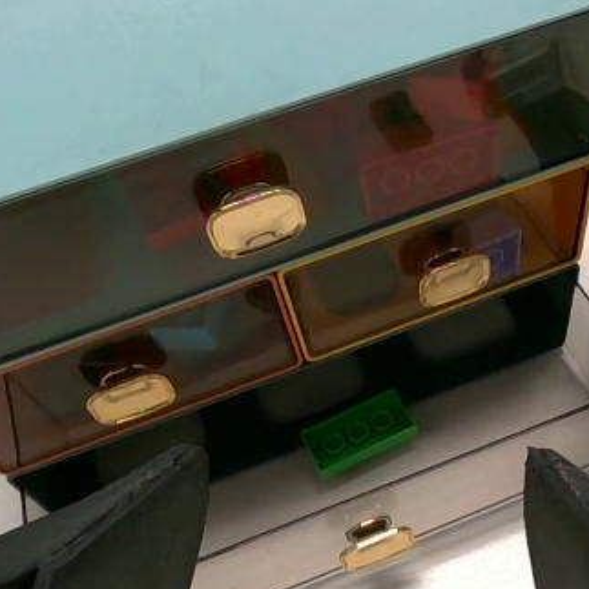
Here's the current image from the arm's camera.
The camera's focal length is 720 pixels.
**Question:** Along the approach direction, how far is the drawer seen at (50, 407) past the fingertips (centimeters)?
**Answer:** 12.1 centimeters.

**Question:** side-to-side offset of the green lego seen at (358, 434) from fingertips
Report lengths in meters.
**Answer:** 0.014 meters to the left, roughly.

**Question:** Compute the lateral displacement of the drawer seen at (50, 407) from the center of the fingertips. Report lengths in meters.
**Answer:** For the drawer seen at (50, 407): 0.155 meters to the left.

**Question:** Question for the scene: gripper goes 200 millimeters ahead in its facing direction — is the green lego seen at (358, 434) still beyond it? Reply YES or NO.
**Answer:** NO.

